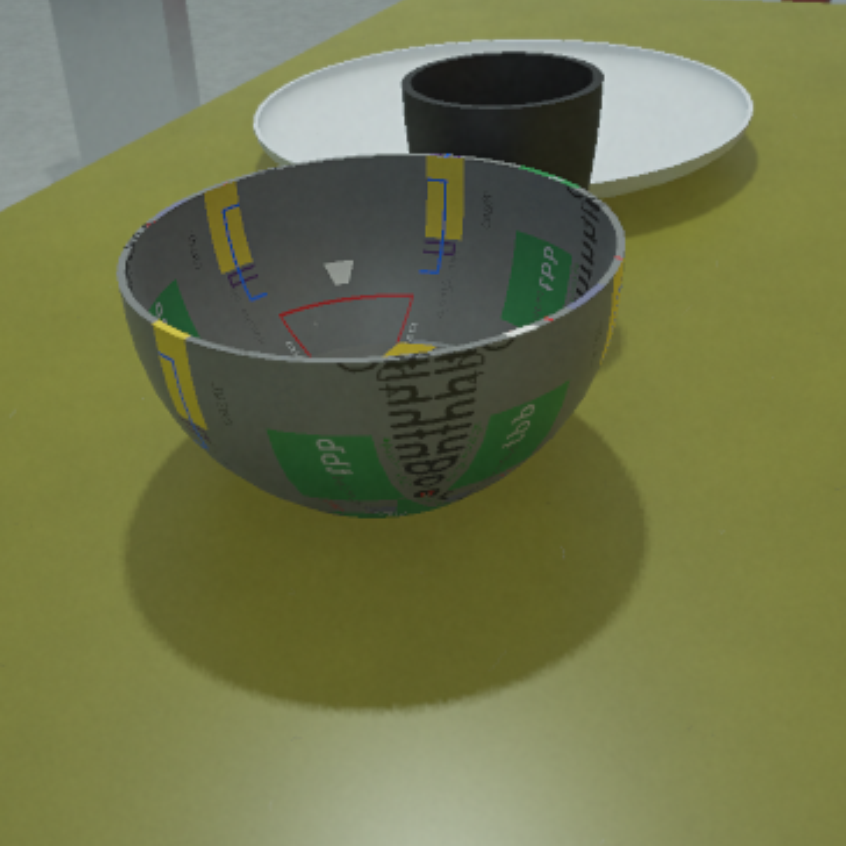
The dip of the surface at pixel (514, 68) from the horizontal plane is 88°.
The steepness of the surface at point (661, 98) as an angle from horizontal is 16°.
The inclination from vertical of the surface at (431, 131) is 3°.
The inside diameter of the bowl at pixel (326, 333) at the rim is 4.7 in.
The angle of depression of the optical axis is 33°.
